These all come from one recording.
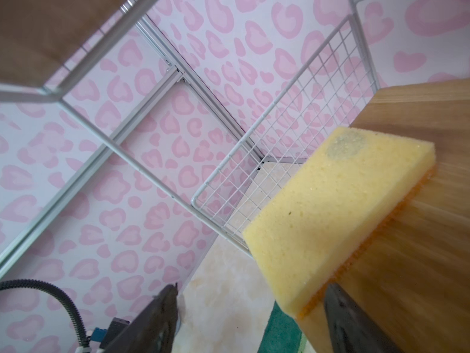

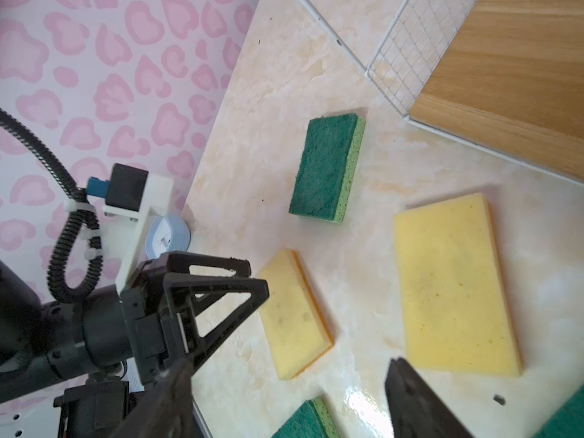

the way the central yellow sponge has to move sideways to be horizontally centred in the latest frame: left.
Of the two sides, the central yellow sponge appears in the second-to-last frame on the right.
